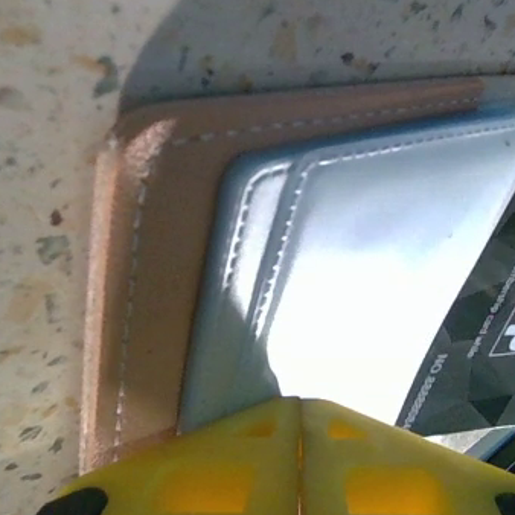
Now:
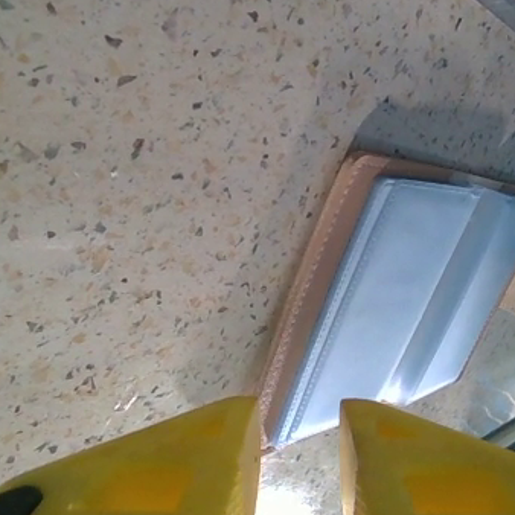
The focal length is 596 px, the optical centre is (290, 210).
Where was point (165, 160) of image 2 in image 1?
out of view
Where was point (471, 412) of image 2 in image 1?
out of view
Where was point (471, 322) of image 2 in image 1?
out of view
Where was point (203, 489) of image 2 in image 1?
on the gripper
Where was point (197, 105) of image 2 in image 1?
out of view
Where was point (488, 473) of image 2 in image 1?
on the gripper
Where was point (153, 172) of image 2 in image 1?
out of view
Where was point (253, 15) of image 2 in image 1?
out of view
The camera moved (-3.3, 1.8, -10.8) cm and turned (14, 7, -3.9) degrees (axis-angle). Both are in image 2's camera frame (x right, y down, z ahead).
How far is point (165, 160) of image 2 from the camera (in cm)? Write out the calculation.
In image 1: out of view, so can't triangulate
Depth by eye ≈ 12.2 cm
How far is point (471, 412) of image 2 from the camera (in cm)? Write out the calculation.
In image 1: out of view, so can't triangulate
Depth by eye ≈ 37.5 cm
